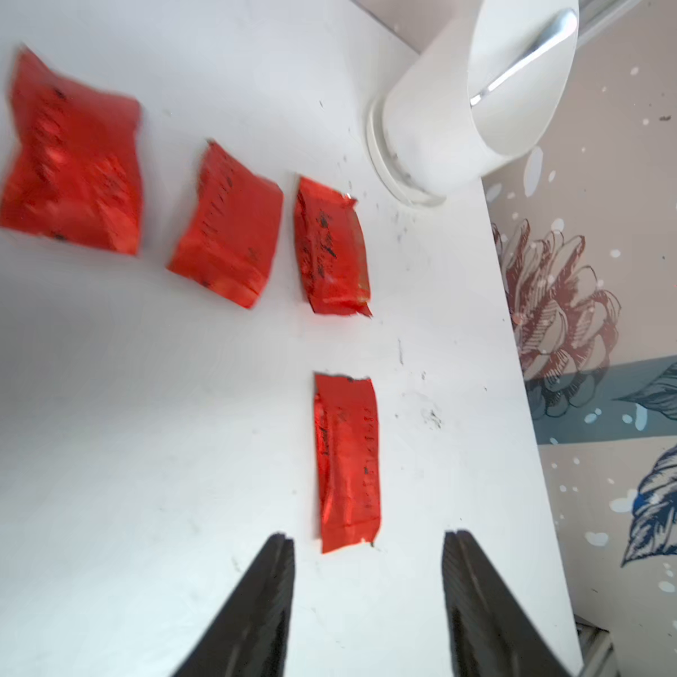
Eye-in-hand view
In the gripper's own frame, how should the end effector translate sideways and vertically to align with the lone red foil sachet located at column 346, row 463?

left: 1.8 cm; down: 10.2 cm

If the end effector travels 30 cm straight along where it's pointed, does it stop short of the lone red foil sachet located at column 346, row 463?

nope

